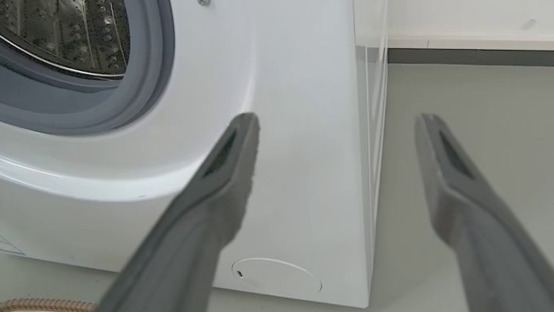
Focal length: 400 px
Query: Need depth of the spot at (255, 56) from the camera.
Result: 0.268 m
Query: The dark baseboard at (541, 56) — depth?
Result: 0.787 m
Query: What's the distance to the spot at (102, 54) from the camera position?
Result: 0.650 m
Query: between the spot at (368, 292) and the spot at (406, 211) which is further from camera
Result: The spot at (406, 211)
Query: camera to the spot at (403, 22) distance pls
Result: 0.833 m
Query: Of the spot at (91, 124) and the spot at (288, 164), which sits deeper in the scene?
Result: The spot at (91, 124)
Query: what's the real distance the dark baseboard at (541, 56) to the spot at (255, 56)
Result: 0.805 m
